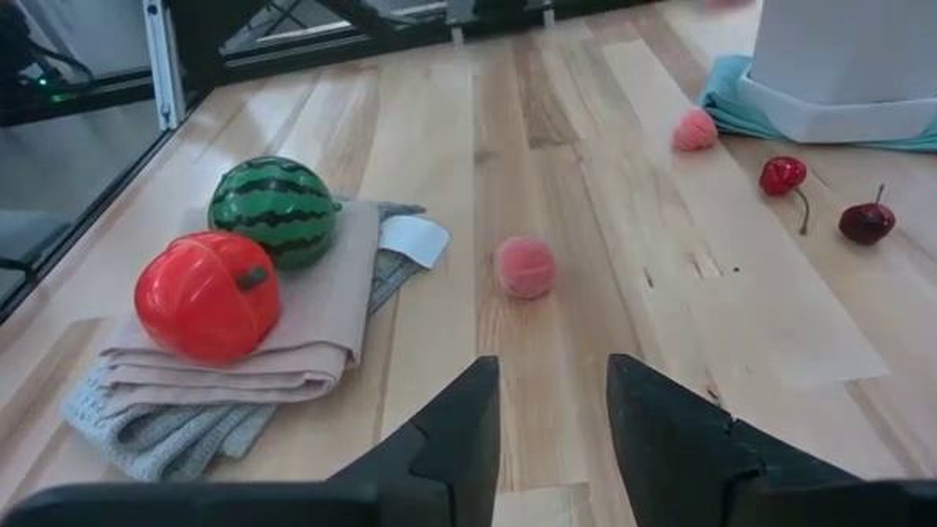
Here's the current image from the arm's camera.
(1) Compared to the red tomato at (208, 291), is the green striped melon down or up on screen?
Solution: Up.
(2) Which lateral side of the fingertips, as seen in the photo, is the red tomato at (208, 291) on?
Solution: Left.
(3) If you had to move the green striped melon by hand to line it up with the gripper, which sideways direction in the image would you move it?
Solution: Right.
